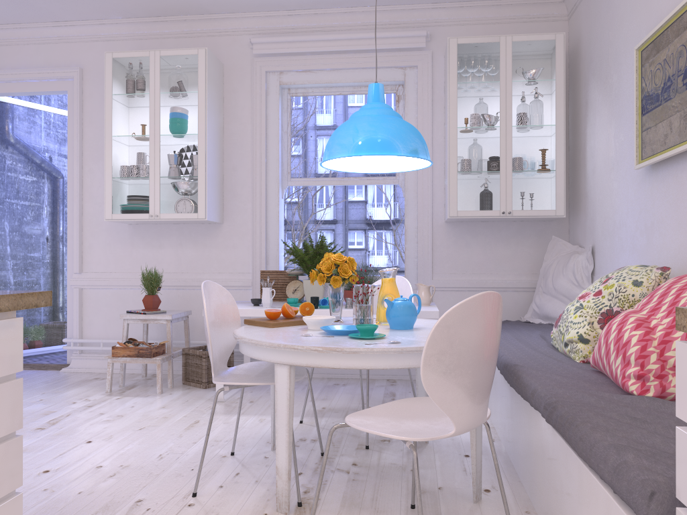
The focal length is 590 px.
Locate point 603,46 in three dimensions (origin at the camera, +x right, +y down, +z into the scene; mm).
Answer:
(1641, -1332, 3755)

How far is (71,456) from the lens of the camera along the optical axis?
111 inches

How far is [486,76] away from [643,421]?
10.4ft

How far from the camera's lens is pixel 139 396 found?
4065mm

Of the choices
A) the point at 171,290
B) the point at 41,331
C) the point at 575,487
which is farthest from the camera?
the point at 41,331

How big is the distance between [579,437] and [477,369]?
316mm

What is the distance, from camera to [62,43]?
506cm

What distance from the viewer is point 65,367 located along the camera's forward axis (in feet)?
16.4

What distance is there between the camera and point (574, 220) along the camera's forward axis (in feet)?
14.5

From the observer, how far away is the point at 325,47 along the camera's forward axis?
470 centimetres

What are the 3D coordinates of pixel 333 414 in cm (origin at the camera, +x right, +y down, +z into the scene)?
(-6, 95, 360)

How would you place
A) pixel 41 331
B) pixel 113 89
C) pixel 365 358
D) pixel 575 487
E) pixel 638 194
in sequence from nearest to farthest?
pixel 575 487 < pixel 365 358 < pixel 638 194 < pixel 113 89 < pixel 41 331

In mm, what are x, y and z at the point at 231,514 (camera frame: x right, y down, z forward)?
(-411, 942, 2178)

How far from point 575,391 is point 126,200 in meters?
3.66

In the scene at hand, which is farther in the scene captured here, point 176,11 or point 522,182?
point 176,11

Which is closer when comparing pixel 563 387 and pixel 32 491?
pixel 563 387

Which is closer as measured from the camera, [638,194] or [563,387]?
[563,387]

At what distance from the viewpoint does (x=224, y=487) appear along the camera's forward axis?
2441 millimetres

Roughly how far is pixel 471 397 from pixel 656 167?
75.5 inches

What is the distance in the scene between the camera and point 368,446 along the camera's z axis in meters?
2.94

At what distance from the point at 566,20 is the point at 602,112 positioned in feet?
3.98

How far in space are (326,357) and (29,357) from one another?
15.5 ft

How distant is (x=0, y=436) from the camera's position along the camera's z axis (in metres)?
1.53
